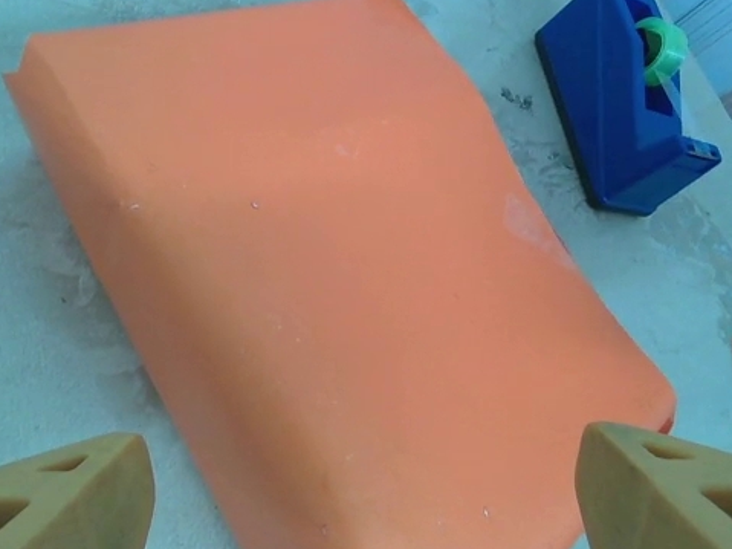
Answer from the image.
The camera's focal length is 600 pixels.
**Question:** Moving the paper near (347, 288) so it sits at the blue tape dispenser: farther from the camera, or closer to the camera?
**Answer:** Farther

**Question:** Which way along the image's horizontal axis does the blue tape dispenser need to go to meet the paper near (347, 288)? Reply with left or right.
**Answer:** Left

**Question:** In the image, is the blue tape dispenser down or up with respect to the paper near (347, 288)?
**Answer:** Up

